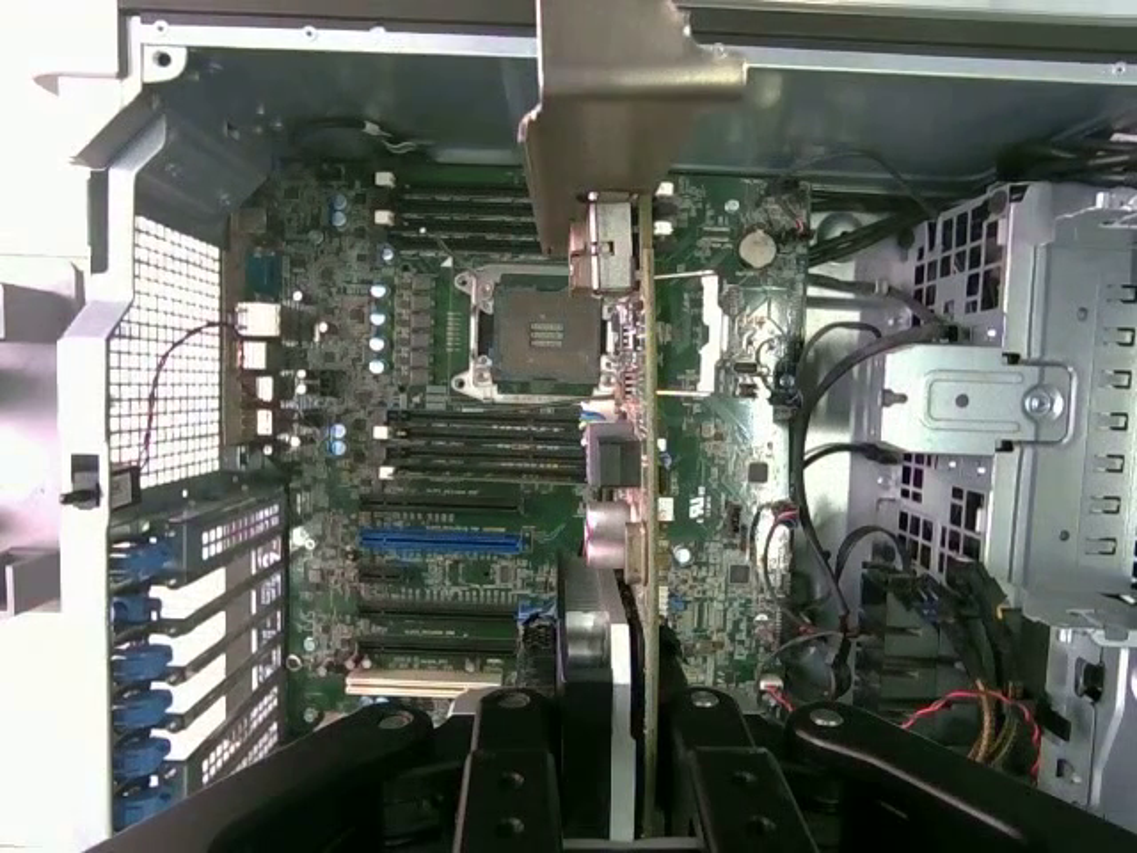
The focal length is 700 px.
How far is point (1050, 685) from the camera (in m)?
0.310
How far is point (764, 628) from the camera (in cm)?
39.6
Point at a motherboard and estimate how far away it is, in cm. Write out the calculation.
Pixel: (439, 363)
Opposite edges: (229, 444), (785, 456)
Apparent size = √((785 − 229)² + (456 − 444)²) = 556 px
Real size ≈ 29.9 cm
Depth = focal length × real size ÷ apparent size = 700 × 29.9 ÷ 556 = 37.6 cm
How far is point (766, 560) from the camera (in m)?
0.393
